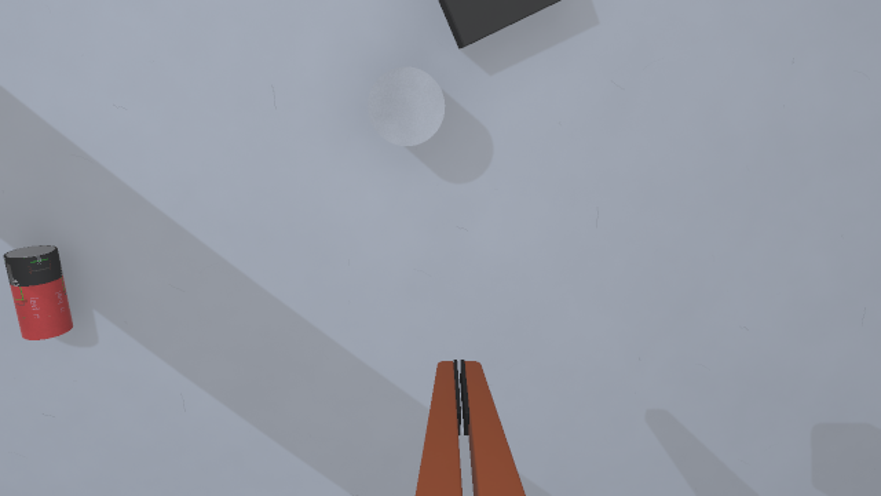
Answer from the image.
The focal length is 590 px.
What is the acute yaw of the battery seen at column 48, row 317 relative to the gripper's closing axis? 89 deg.
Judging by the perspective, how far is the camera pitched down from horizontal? 73 deg.
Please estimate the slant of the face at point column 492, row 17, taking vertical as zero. 90 deg.
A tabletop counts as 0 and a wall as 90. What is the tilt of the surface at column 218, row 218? 0 deg.
